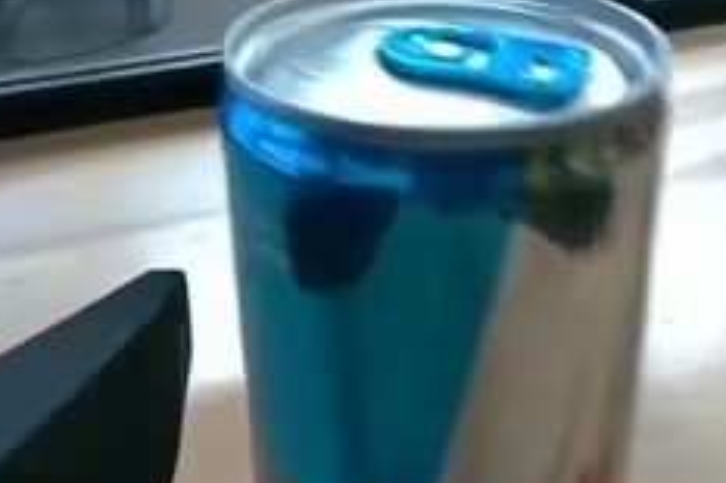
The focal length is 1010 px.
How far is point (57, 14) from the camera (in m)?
3.293
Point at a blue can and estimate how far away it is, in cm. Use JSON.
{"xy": [440, 353], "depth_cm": 10.9}
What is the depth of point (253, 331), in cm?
12.4
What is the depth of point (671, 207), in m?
0.364
